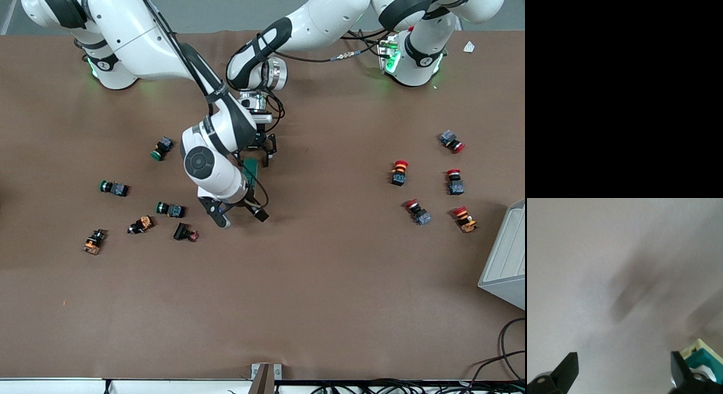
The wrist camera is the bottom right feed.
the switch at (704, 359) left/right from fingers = 8.0 cm right
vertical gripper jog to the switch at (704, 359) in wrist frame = 0.3 cm down
